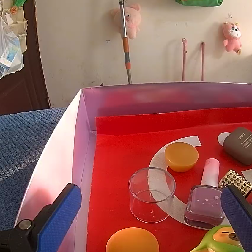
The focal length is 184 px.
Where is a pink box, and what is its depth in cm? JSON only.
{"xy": [53, 153], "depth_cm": 13.5}
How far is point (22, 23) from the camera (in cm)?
72.2
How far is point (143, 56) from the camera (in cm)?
121.6
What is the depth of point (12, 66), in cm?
62.9
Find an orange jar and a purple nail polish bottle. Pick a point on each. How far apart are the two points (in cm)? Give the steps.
Orange jar: at (181, 157), depth ≈ 19.4 cm
Purple nail polish bottle: at (206, 201), depth ≈ 14.3 cm
Offset across the image ≈ 3.6 cm
Depth offset = 19.4 - 14.3 = 5.1 cm
Distance = √(offset across the image² + depth offset²) = √(3.6² + 5.1²) = 6.2 cm
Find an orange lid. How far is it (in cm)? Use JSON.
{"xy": [132, 249], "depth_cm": 11.0}
